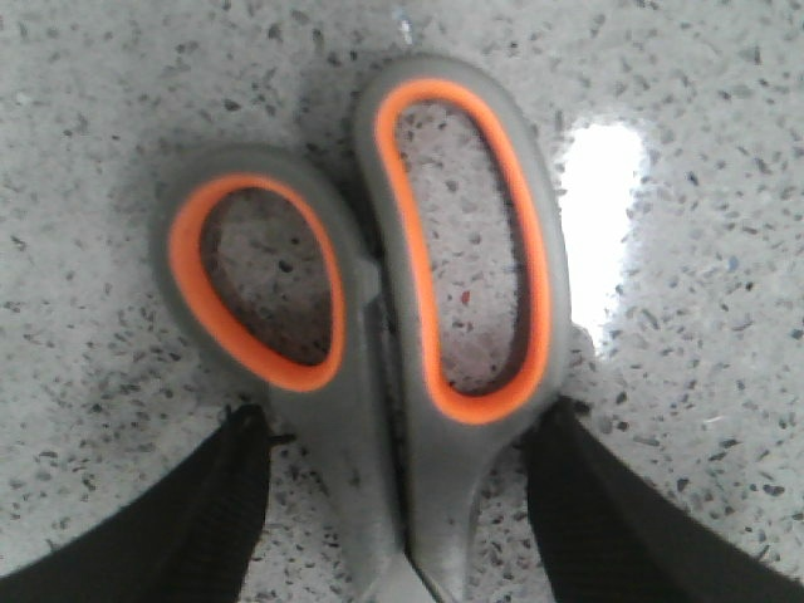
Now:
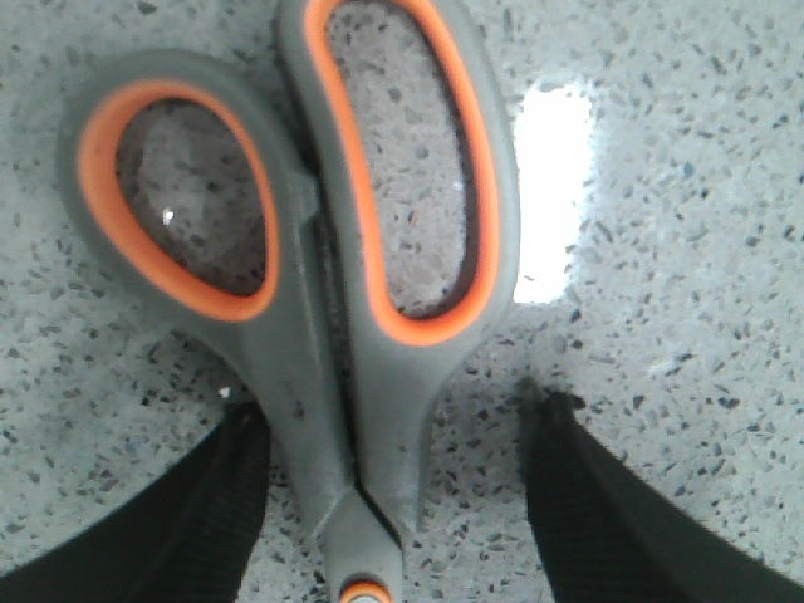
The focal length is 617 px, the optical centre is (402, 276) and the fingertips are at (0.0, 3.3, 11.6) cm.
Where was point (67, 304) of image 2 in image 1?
[147, 366]
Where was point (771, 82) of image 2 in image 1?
out of view
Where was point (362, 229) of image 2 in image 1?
[420, 312]
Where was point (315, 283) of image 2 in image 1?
[374, 358]
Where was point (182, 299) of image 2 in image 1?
[252, 367]
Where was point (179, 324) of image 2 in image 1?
[247, 389]
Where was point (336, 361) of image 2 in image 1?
[390, 430]
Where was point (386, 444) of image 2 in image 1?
[436, 516]
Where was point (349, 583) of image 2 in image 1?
out of view
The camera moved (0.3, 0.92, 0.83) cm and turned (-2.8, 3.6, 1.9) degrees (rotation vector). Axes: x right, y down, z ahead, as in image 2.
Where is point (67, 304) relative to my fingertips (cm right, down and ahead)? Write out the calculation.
In image 1: (147, 366)
Lens distortion: small
With the camera's turn undone = (147, 366) rotated by (2.8, -3.6, -1.9) degrees = (105, 347)
Shift in y = 347 - 304 = 43 px
Pixels from centre = 347 - 276 = 71 px
Depth = (focal length · move down - pixels from centre · move ahead) / shift = (617 · 0.92 - 71 · 0.83) / 43 = (567.64 - 58.93) / 43 = 508.71 / 43 = 11.8 cm
Right of the camera = (x - centre x) · depth / focal length = (67 - 402) · 11.8 / 617 = -6.4 cm
Down from the camera = (y - centre y) · depth / focal length = (304 - 276) · 11.8 / 617 = 0.5 cm
Offset = (right, down, depth) - fingertips = (-6.4, 0.5, 11.8) - (0.0, 3.3, 11.6) = (-6.4, -2.8, 0.2) cm
Would closing now pinch that exact spot? no
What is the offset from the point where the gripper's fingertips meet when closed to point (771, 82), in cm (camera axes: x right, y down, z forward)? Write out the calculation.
In image 1: out of view, so can't triangulate
Estimated depth ≈ 11.3 cm
Right of the camera = (x - centre x) · depth / focal length = (771 - 402) · 11.3 / 617 = 6.8 cm
Down from the camera = (y - centre y) · depth / focal length = (82 - 276) · 11.3 / 617 = -3.6 cm
Offset = (right, down, depth) - fingertips = (6.8, -3.6, 11.3) - (0.0, 3.3, 11.6) = (6.8, -6.9, -0.3) cm
Would closing now pinch that exact spot? no
